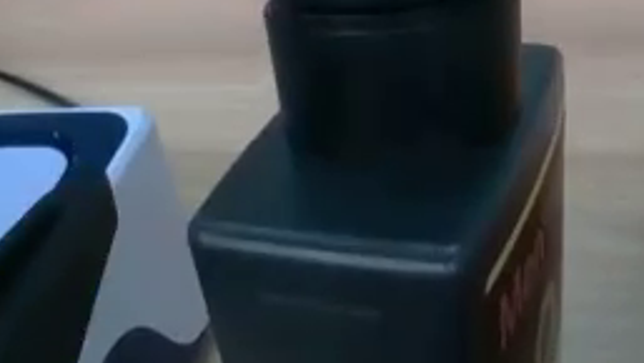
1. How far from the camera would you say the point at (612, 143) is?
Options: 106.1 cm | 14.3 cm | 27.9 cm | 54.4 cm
27.9 cm
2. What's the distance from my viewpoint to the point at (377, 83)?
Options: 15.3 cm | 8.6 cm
8.6 cm
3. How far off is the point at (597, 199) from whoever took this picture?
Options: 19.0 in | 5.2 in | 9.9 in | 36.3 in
9.9 in
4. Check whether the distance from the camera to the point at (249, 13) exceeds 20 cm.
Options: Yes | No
Yes
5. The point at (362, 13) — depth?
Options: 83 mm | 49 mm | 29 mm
83 mm
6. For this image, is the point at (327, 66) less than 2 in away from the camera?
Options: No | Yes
No
